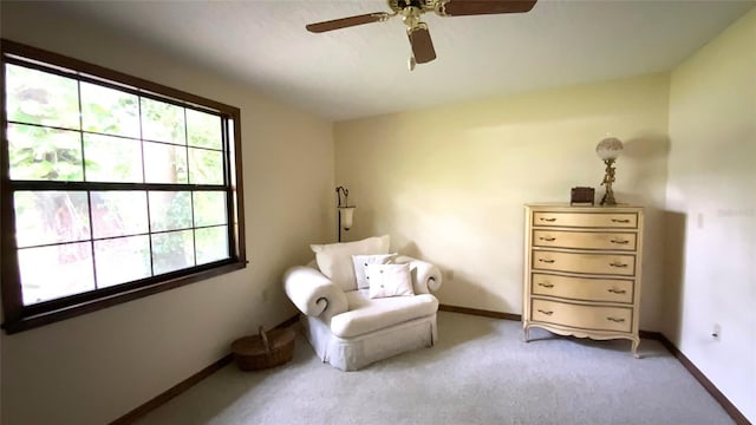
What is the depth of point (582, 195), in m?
2.715
